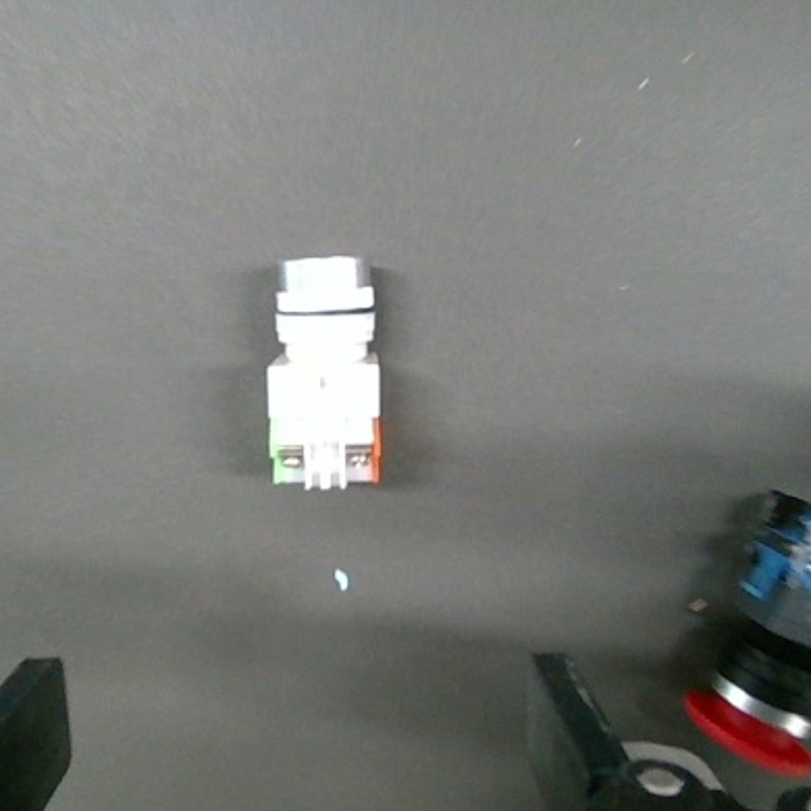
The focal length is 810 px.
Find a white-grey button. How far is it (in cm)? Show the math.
Position in the image: (325, 373)
Edges: (324, 258), (324, 489)
Size in the image = 489 - 258 = 231 px
Real size ≈ 6.3 cm
Distance = focal length × real size / size in the image = 810 × 6.3 / 231 = 22.1 cm
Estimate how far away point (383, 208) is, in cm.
24.2
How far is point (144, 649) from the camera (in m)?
0.267
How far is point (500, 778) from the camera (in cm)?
27.3
